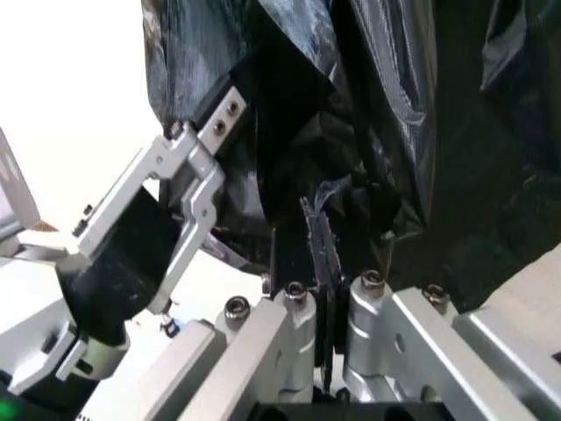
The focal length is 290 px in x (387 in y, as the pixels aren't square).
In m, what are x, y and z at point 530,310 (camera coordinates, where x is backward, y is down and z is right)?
(-0.417, 0.109, 0.376)

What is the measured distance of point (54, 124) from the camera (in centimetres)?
45.5

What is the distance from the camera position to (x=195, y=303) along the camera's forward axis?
0.648m

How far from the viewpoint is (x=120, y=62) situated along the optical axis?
36.7 cm

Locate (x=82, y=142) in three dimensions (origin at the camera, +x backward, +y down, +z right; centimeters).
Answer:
(-46.3, -8.6, -32.1)

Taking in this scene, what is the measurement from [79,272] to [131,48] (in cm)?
27.9

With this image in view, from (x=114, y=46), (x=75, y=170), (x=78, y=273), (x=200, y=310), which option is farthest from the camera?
(x=200, y=310)

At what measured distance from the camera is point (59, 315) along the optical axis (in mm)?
142

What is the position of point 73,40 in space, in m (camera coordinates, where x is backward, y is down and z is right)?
(-0.367, -0.168, -0.268)

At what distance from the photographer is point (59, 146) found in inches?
18.96

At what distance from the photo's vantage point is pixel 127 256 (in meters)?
0.166

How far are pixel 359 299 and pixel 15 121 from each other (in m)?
0.620

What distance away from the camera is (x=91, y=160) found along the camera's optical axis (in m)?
0.480

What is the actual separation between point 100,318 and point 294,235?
121 mm

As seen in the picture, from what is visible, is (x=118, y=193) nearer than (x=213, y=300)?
Yes

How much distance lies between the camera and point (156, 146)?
6.83 inches

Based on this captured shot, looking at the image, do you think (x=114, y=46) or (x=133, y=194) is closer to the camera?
(x=133, y=194)

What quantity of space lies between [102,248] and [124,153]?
342mm

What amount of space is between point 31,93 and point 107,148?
121 millimetres

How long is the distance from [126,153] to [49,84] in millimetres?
124

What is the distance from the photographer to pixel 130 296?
0.549 ft

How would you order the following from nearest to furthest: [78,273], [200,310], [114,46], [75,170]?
[78,273]
[114,46]
[75,170]
[200,310]

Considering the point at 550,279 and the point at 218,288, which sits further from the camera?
the point at 218,288
